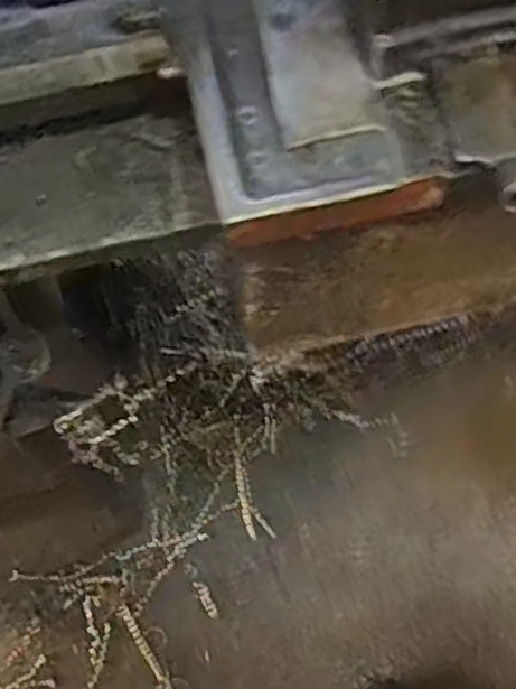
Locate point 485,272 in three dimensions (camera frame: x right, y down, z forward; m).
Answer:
(0.200, -0.058, 0.733)

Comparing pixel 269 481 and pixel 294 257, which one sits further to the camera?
pixel 269 481

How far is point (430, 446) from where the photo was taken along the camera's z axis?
1.44 meters

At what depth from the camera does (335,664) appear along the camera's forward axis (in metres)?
1.26

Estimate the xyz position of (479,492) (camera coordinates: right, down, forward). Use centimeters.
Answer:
(39.5, 26.6, 140.4)

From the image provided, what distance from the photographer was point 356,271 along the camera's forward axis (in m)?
0.68

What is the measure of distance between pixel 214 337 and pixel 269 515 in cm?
31.6

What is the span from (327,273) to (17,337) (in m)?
0.29

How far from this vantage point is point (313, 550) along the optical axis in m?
1.34

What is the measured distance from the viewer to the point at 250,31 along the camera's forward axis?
623 millimetres

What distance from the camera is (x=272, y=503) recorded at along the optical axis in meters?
1.36

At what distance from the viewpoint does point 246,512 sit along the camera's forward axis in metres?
1.36

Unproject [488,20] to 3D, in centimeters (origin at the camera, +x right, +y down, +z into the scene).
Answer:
(14.4, -19.5, 55.3)

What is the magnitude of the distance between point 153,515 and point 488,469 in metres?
0.59

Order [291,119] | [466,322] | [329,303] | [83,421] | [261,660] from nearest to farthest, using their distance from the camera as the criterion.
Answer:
[291,119], [329,303], [83,421], [261,660], [466,322]

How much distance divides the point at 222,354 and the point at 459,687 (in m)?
0.68

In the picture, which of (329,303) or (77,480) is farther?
(77,480)

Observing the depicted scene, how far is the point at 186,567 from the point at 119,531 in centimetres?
13.0

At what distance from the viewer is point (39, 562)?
1308 mm

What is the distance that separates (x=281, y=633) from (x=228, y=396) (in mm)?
416

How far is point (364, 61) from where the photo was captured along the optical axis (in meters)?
0.60

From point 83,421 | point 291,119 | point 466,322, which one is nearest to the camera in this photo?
point 291,119

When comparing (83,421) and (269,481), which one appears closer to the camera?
(83,421)
